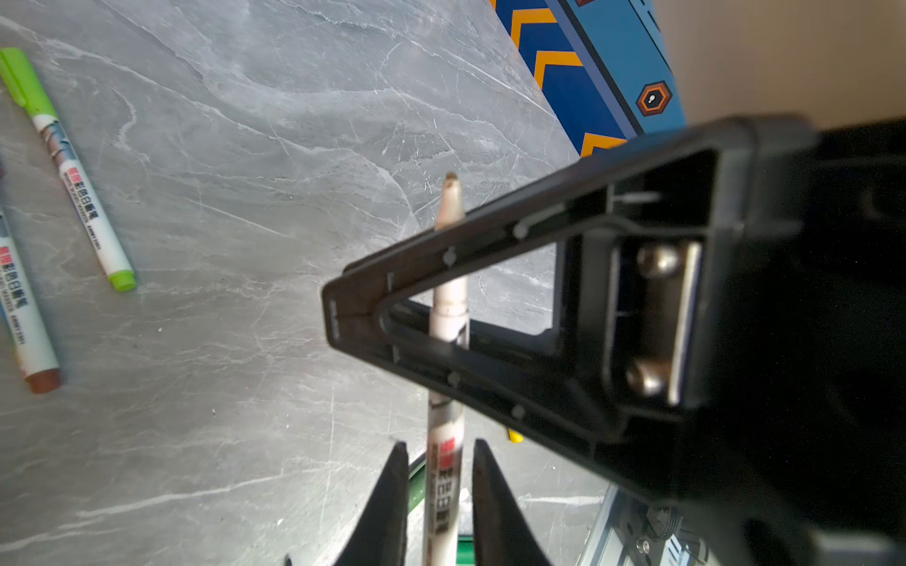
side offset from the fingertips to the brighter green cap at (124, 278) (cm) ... 17.2 left
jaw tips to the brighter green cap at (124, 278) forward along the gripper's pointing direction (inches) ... 3.6
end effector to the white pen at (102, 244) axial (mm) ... 97
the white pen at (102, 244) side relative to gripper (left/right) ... left
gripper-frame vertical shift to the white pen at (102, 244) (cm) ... 2.6 up
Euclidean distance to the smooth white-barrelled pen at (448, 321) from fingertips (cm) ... 4.3
